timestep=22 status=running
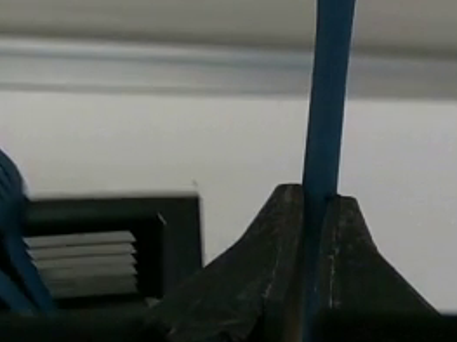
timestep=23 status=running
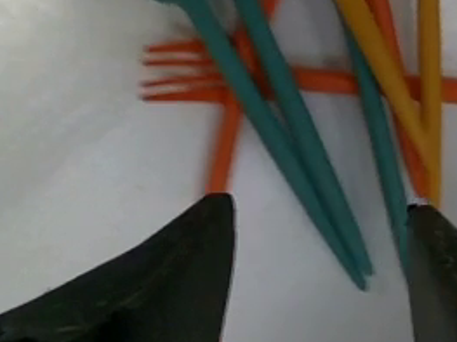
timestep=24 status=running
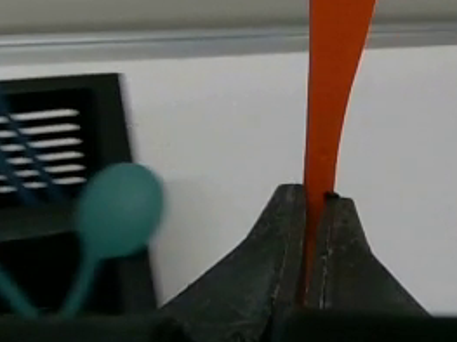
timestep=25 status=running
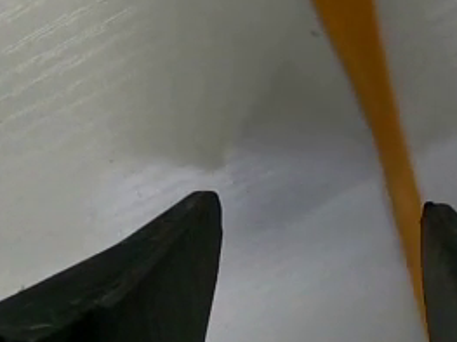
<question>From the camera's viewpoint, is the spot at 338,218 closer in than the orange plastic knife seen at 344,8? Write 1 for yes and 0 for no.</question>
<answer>0</answer>
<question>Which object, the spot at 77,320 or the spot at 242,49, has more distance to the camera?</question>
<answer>The more distant is the spot at 242,49.</answer>
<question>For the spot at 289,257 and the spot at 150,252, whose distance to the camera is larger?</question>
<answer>I think the spot at 289,257.</answer>
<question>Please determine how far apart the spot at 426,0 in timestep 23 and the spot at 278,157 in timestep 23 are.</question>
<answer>Roughly 7.3 cm.</answer>
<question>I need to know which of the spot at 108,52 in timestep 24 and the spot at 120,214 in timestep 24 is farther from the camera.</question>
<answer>It would be the spot at 108,52 in timestep 24.</answer>
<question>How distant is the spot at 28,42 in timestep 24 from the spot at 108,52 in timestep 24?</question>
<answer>~6.6 cm</answer>
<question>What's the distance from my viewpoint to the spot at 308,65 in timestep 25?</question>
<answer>The depth is 15.1 cm.</answer>
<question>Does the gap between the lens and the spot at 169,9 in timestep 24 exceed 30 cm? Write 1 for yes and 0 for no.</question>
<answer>1</answer>
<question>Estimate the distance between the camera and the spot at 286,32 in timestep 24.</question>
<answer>Estimated at 64.2 cm.</answer>
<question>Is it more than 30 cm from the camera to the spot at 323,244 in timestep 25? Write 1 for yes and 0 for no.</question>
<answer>0</answer>
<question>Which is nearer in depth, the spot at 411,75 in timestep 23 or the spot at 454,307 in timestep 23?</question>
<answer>It looks like the spot at 454,307 in timestep 23 is nearer.</answer>
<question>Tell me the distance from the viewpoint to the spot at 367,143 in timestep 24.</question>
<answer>It's 55.5 cm away.</answer>
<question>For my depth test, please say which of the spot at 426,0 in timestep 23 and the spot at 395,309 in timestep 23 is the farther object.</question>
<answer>The spot at 395,309 in timestep 23 sits farther back.</answer>
